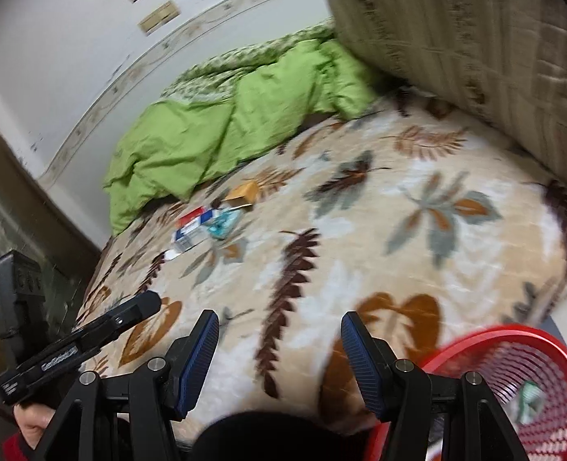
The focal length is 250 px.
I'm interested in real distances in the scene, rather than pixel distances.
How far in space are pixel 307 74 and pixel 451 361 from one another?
72.6cm

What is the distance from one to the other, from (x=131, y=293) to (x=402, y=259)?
56.1 centimetres

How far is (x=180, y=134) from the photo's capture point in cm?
68.5

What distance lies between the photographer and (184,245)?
0.505 meters

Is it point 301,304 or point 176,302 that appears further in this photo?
point 176,302

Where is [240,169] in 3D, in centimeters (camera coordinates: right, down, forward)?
(-12.5, -17.9, 70.9)

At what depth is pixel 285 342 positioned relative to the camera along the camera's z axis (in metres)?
0.249

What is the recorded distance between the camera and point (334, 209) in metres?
0.371

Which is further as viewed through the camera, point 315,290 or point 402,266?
point 315,290

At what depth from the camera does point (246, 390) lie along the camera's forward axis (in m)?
0.231

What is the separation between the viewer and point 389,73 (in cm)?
55.8

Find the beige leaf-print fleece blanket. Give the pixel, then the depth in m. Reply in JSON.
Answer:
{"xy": [366, 252], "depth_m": 0.281}

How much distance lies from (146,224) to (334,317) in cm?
73.9

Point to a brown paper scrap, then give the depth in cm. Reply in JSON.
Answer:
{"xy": [245, 193], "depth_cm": 47.4}

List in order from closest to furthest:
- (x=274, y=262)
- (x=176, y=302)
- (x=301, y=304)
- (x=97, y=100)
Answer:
(x=301, y=304) → (x=274, y=262) → (x=176, y=302) → (x=97, y=100)

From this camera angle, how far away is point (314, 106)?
0.688 metres

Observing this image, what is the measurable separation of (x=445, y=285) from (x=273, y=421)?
0.700 ft

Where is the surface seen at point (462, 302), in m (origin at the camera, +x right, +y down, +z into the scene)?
(0.172, 0.065, 0.188)

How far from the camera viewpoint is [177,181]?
2.293 feet
